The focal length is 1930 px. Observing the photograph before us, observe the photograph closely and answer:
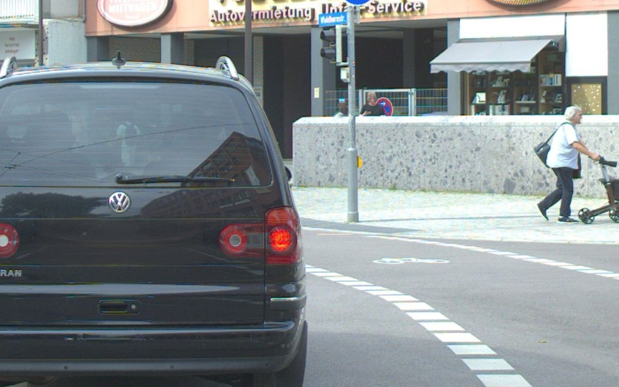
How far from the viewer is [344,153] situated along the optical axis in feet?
126

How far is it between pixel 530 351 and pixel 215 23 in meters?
39.7

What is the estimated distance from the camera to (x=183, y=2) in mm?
51827

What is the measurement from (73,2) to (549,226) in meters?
28.3

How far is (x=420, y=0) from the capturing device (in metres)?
46.1

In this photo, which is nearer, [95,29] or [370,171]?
[370,171]

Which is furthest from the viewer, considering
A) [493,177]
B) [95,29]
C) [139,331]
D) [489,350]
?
[95,29]

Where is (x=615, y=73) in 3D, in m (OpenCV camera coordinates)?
(6.73, -2.61, 42.48)

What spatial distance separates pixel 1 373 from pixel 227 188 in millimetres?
1215

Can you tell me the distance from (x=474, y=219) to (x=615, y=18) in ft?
46.5

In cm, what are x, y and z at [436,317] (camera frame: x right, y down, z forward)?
(93, 90, 1413)

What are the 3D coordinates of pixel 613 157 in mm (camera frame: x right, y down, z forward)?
(4512, -527, 28803)

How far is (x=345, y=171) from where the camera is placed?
38.4 m

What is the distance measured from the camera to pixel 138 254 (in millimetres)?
8085

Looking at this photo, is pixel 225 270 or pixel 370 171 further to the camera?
pixel 370 171

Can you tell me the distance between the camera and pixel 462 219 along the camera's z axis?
2967 centimetres

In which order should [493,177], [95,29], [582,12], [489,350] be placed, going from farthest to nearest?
[95,29], [582,12], [493,177], [489,350]

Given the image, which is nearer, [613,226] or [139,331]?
[139,331]

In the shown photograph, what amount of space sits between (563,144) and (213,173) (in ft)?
69.9

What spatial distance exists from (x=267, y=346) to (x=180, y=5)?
44255 millimetres

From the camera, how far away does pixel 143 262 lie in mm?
8160

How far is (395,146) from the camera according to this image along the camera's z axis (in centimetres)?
3757

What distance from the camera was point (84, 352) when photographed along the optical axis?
7880 mm
